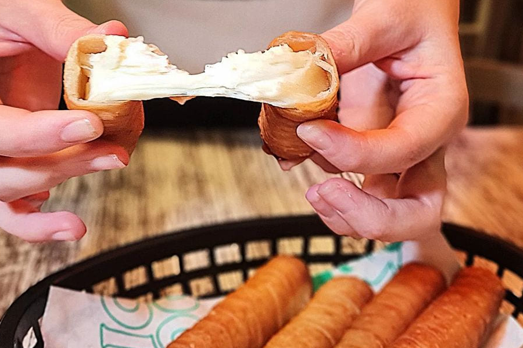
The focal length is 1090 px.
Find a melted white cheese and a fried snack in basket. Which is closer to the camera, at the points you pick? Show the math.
Melted white cheese: pixel (215, 79), depth: about 41.7 cm
Fried snack in basket: pixel (432, 341), depth: about 51.1 cm
Compare the depths: 41.7 < 51.1
Closer to the camera: melted white cheese
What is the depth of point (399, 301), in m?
0.554
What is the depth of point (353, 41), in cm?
46.2
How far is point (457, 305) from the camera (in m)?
0.535
